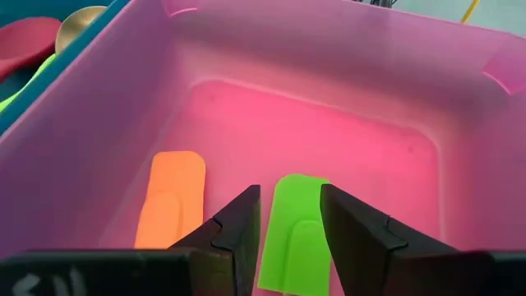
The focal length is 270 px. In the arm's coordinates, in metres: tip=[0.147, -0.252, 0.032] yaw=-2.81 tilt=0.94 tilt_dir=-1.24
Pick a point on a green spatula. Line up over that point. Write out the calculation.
Green spatula: at (294, 268)
Spot straight below the gripper: (284, 219)
Error right in the image ~ 0.004 m
Error up in the image ~ -0.023 m
Image right, in the arm's axes = (cos(yaw), sin(yaw)) = (cos(-2.81), sin(-2.81)) = (-0.946, -0.326)
Image up, in the arm's axes = (-sin(yaw), cos(yaw)) = (0.326, -0.946)
Move = error right * image right + error up * image up = 0.004 * (-0.946, -0.326) + (-0.023) * (0.326, -0.946) = (-0.011, 0.020) m
Goal = tip + move = (0.147, -0.252) + (-0.011, 0.020) = (0.136, -0.232) m
Distance to move = sqrt((-0.011)**2 + 0.020**2) = 0.023 m
Lined up to begin with (within 0.02 m)? 0.023 >= 0.02, so no
